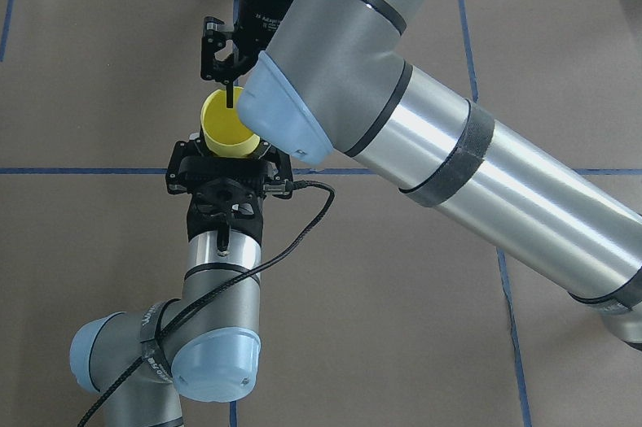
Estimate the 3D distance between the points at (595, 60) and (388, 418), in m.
0.718
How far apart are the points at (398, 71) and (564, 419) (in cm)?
62.3
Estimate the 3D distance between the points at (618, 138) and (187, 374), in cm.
84.2
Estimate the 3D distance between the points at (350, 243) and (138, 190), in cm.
33.8
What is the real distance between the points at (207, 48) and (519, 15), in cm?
73.3
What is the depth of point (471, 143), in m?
0.376
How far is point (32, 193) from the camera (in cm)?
88.4
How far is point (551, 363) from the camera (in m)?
0.795
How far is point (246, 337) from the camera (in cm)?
50.3
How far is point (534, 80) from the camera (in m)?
0.967
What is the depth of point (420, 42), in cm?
98.6
